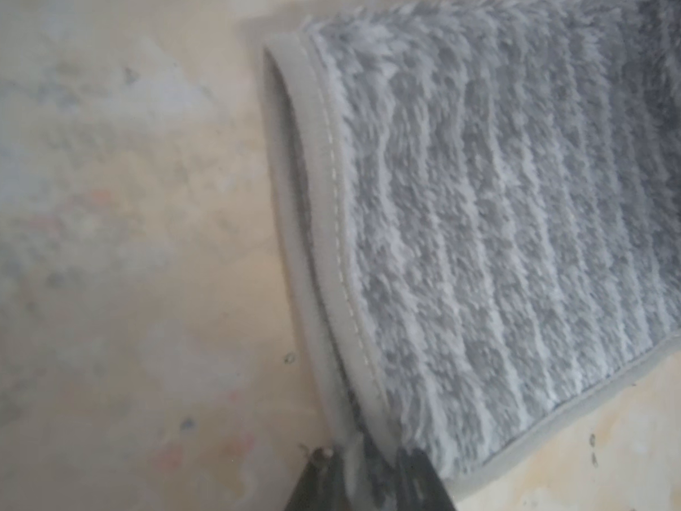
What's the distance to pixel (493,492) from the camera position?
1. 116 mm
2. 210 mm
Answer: 1
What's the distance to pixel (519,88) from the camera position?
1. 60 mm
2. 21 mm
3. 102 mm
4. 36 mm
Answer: 3
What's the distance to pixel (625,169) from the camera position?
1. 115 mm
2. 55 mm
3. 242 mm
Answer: 1
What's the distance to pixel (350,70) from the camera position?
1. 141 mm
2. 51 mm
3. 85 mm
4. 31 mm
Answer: 3
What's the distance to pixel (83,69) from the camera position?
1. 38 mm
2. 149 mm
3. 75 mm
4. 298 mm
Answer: 3
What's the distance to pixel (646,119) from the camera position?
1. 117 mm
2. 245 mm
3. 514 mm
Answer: 1
